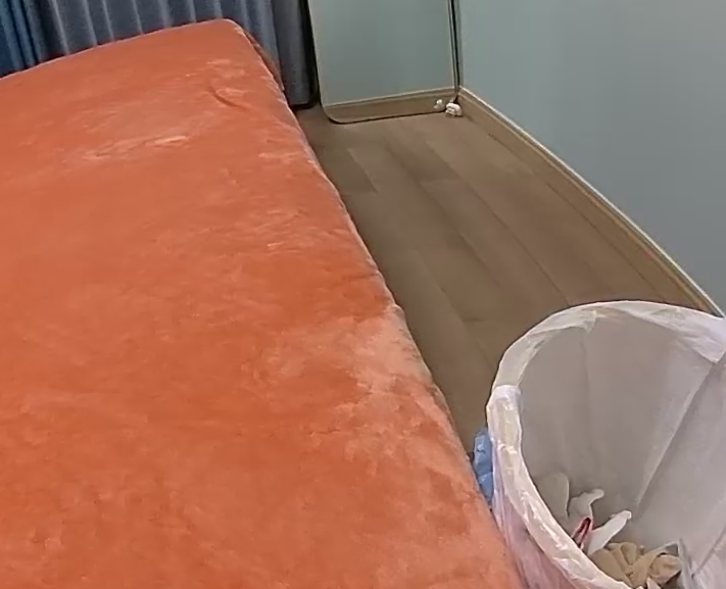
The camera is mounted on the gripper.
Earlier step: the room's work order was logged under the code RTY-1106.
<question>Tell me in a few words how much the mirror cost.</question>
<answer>Can't tell from the photo.</answer>
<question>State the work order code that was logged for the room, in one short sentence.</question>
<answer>The work order code is RTY-1106.</answer>
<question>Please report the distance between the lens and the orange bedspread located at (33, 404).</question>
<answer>In this image, the depth of the orange bedspread located at (33, 404) is roughly 41.3 cm.</answer>
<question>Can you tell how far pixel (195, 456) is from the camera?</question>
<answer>The z-distance from the camera to pixel (195, 456) is 36.4 cm.</answer>
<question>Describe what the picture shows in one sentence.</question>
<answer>A bed with a plush orange cover stands beside a wood-look floor, with a lined bin holding some trash in the lower right and a mirror and curtain at the back.</answer>
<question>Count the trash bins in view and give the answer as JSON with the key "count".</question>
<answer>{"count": 1}</answer>
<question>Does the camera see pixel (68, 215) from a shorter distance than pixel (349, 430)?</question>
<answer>no</answer>
